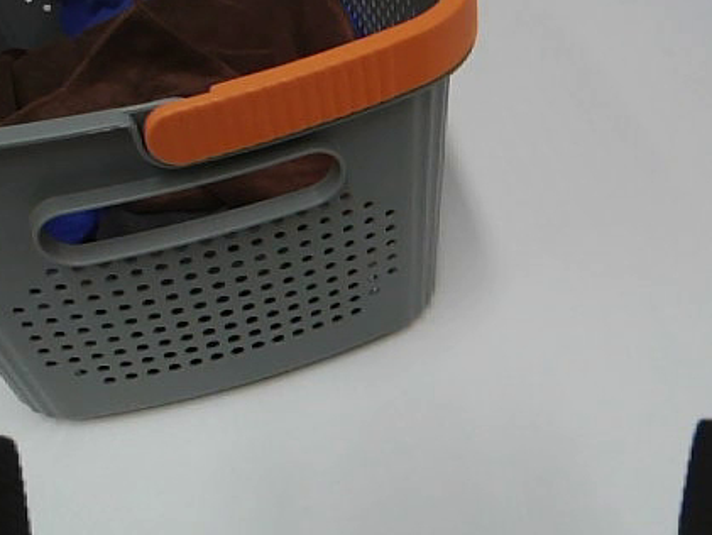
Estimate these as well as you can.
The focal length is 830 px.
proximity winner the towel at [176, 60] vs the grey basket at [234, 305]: grey basket
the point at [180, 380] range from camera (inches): 16.1
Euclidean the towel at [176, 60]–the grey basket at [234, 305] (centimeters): 19.9
